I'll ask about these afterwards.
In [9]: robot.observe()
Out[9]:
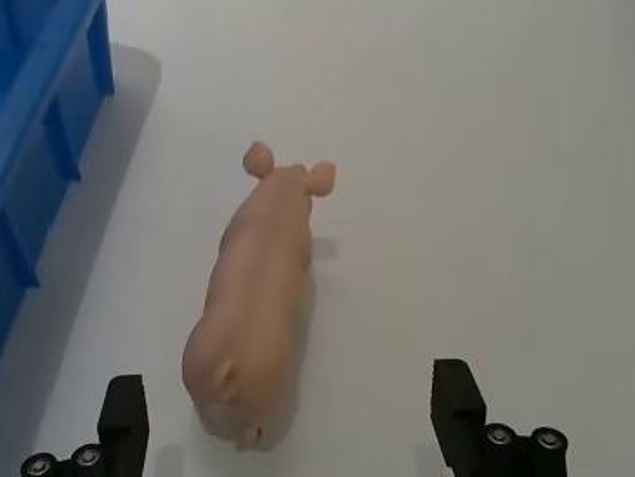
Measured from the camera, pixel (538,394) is 242 mm away.
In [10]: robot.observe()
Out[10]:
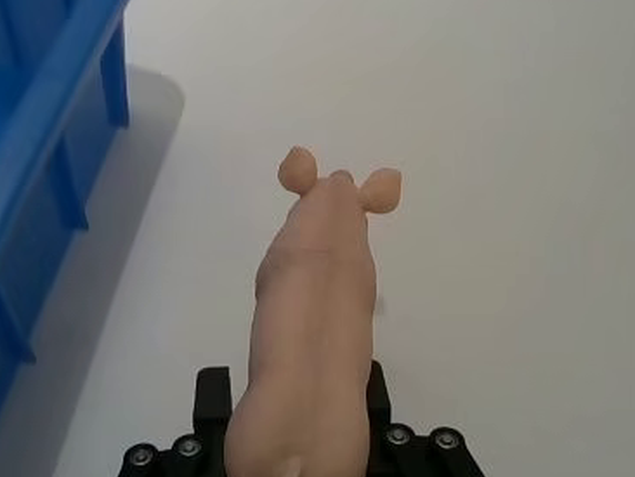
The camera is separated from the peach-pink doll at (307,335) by 150 mm.
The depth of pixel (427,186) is 257 mm.
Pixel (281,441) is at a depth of 140 mm.
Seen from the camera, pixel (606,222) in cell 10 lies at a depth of 261 mm.
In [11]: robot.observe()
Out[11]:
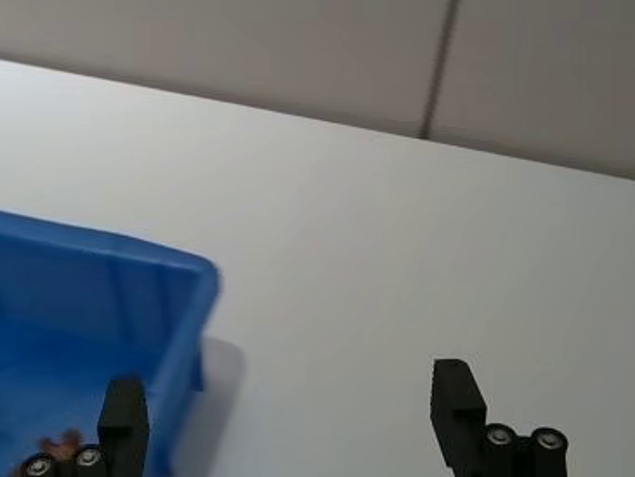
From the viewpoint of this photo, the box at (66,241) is 311 mm away.
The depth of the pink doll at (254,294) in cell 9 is 190 mm.
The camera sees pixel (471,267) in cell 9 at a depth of 266 mm.
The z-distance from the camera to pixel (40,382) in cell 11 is 334 mm.
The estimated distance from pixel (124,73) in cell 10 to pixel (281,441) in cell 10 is 142 mm.
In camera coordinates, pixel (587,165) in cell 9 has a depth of 305 mm.
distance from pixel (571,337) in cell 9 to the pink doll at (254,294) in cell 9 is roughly 130 mm
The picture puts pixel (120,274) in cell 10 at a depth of 215 mm.
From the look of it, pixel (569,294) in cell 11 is 411 mm from the camera.
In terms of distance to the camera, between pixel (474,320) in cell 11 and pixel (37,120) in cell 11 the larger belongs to pixel (37,120) in cell 11.
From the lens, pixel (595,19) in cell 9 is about 363 mm away.
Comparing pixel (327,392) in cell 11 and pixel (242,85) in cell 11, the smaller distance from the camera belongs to pixel (327,392) in cell 11.
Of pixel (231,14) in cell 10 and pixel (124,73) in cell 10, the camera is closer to pixel (124,73) in cell 10.
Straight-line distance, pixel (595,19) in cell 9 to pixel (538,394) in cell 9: 219 mm.
